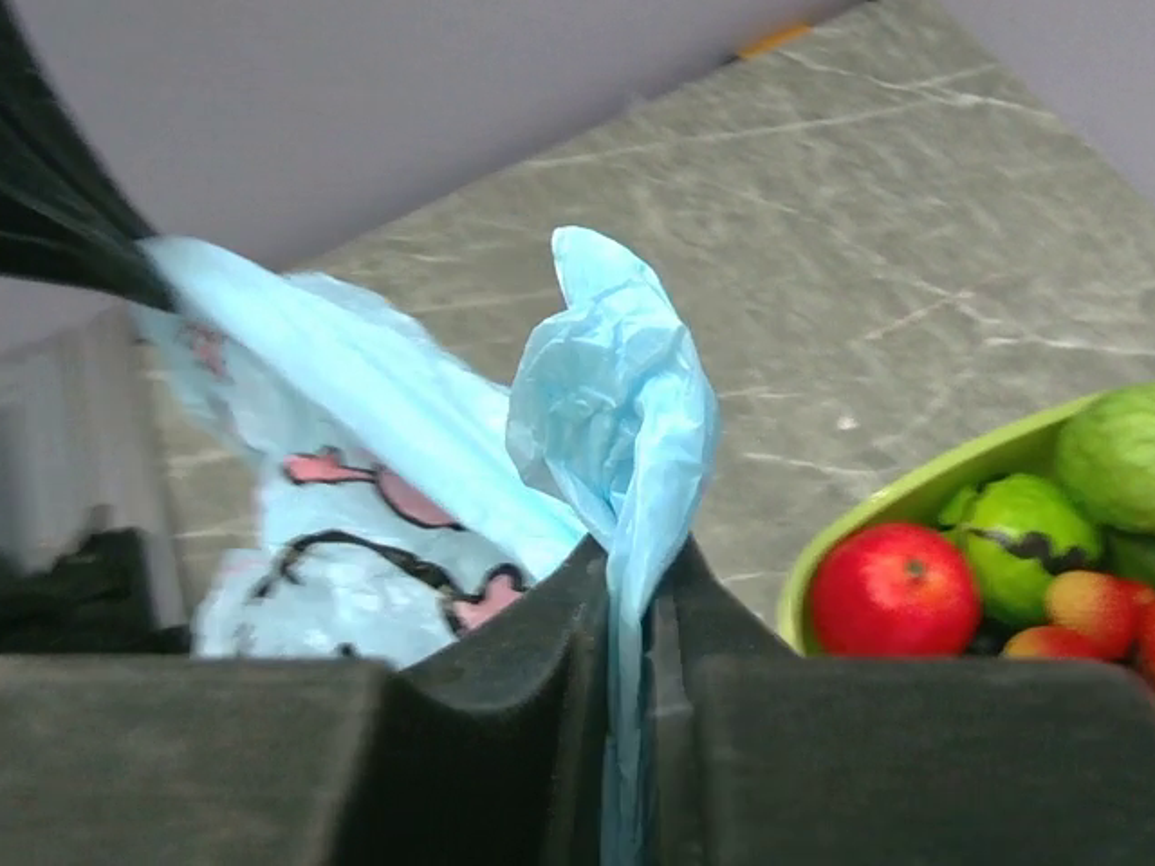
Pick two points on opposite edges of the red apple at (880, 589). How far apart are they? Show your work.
Actual size ≈ 7.6 cm
Opposite edges: (809, 589), (975, 589)
Size in the image = 975 - 809 = 166 px
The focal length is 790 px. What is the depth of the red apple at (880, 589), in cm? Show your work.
Distance = focal length × actual size / size in the image = 790 × 7.6 / 166 = 36.2 cm
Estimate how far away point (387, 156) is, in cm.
61.2
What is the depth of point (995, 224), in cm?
55.4
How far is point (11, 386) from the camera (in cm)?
59.8
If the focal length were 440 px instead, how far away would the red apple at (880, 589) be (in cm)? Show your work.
Distance = focal length × actual size / size in the image = 440 × 7.6 / 166 = 20.1 cm
